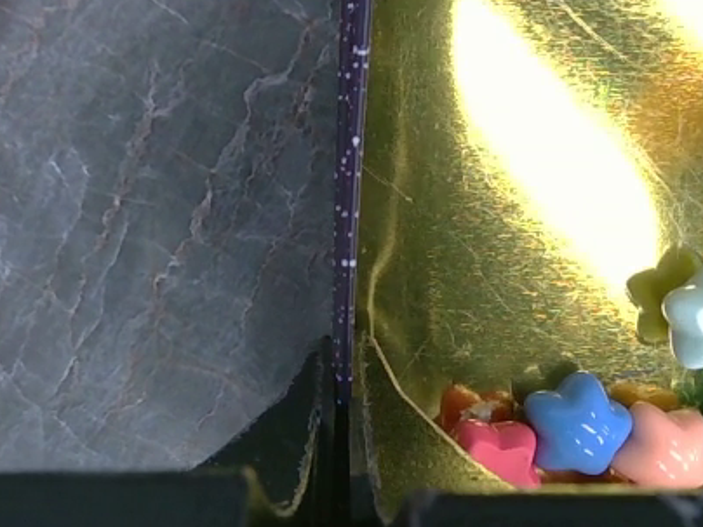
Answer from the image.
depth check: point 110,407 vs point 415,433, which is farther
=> point 110,407
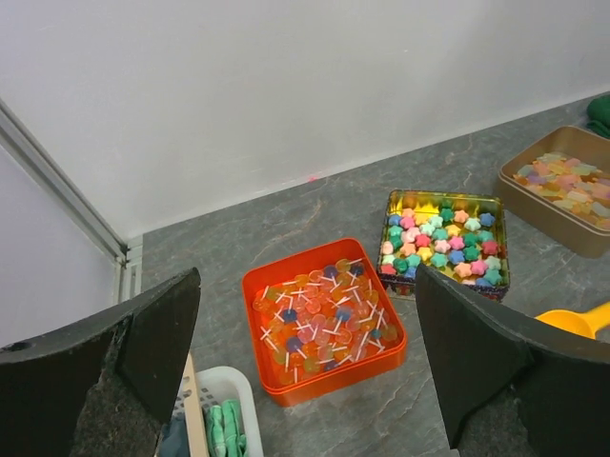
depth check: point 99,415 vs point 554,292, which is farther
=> point 554,292
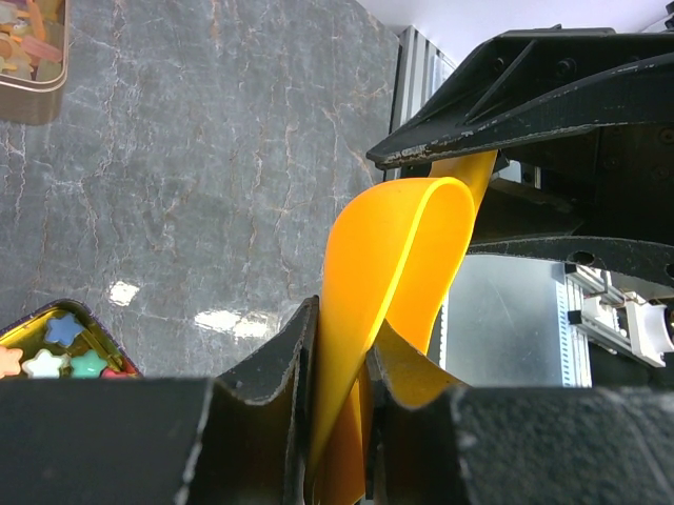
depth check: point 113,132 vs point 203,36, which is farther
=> point 203,36
